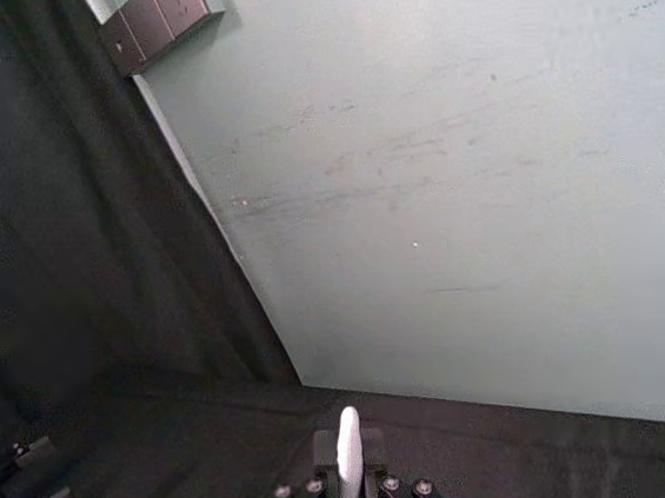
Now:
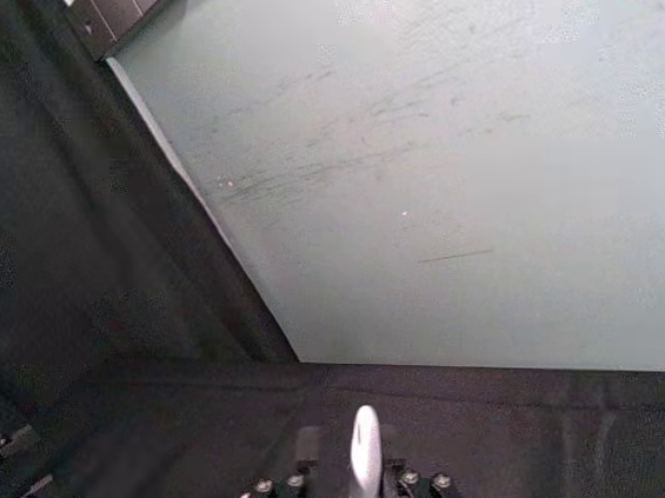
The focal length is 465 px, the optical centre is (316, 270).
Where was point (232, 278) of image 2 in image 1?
[239, 294]
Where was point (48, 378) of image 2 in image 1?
[52, 384]
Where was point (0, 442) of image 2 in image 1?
[17, 451]
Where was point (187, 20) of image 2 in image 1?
[217, 45]
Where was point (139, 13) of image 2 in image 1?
[171, 36]
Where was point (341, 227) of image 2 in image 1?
[352, 253]
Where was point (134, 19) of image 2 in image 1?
[165, 42]
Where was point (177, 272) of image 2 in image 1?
[185, 286]
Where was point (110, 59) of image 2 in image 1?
[137, 76]
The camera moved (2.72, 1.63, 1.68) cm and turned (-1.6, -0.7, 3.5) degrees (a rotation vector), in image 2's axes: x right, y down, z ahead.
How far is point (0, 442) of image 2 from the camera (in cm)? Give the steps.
Same point in image 1: (17, 451)
Lens distortion: small
With the camera's turn undone = (17, 451) rotated by (1.6, 0.7, -3.5) degrees = (39, 452)
Parallax in x = 39 - 0 = 39 px
Pixels from centre = 39 - 316 = -277 px
Depth = (focal length * move right - pixels from centre * move ahead) / parallax = (465 * 2.72 - (-277) * 1.68) / 39 = (1264.8 - (-465.36)) / 39 = 1730.16 / 39 = 44.4 cm
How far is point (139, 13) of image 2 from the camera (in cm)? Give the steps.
Same point in image 1: (171, 36)
Lens distortion: small
With the camera's turn undone = (171, 36) rotated by (1.6, 0.7, -3.5) degrees = (161, 30)
Parallax in x = 161 - 139 = 22 px
Pixels from centre = 161 - 316 = -155 px
Depth = (focal length * move right - pixels from centre * move ahead) / parallax = (465 * 2.72 - (-155) * 1.68) / 22 = (1264.8 - (-260.4)) / 22 = 1525.2 / 22 = 69.3 cm
